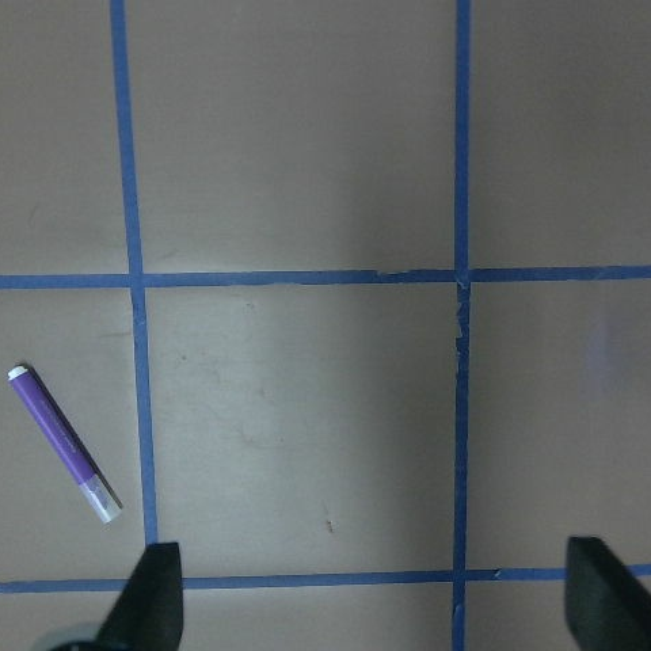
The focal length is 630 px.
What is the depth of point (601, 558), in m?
0.13
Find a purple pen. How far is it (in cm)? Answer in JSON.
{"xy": [26, 385], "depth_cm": 46.2}
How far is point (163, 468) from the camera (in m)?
0.48
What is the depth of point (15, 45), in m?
0.43
